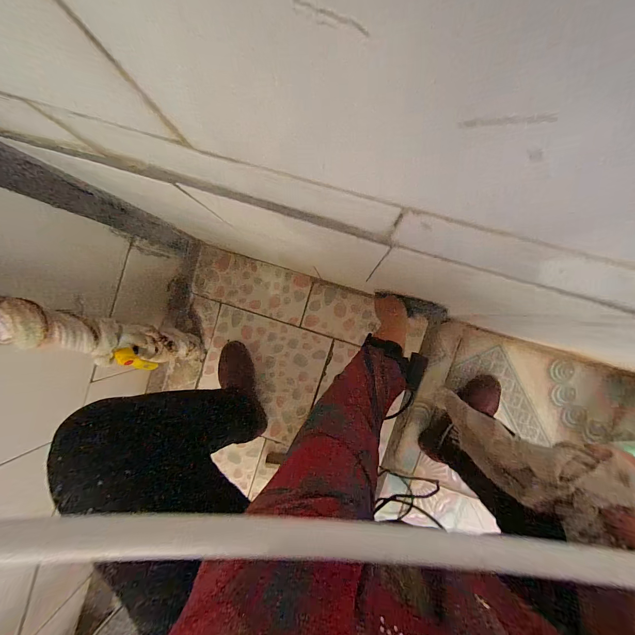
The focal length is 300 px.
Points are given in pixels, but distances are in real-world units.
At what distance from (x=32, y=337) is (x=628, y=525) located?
0.631m

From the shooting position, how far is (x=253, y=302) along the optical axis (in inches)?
30.21

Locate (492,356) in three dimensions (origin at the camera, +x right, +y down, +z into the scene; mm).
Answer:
(423, 94, 732)

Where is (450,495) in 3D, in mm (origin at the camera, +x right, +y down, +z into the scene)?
(336, 449, 762)

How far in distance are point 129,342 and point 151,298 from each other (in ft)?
0.481

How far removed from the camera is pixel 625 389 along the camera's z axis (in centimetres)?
69.4

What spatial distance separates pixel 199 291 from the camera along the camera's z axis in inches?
30.30

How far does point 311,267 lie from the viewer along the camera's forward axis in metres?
0.741

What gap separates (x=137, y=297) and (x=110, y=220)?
6.73 inches

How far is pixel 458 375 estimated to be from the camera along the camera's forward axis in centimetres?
74.3

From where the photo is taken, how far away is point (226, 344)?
2.530 ft

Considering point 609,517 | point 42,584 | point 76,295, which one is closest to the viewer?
point 609,517

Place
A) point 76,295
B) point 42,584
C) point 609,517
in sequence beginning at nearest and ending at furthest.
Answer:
point 609,517 < point 76,295 < point 42,584

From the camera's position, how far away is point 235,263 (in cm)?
75.6

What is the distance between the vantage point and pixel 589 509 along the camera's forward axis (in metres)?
0.230

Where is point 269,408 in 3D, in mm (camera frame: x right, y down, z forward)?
(-123, 232, 770)

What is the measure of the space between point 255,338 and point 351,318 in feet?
0.820

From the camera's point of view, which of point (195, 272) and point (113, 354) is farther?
point (195, 272)

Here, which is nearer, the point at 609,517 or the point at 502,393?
the point at 609,517

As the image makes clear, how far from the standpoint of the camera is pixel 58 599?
70.7cm

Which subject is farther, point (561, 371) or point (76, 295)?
point (561, 371)

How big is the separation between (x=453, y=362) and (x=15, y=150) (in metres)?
0.857

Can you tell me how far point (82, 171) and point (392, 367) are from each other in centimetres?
55.4
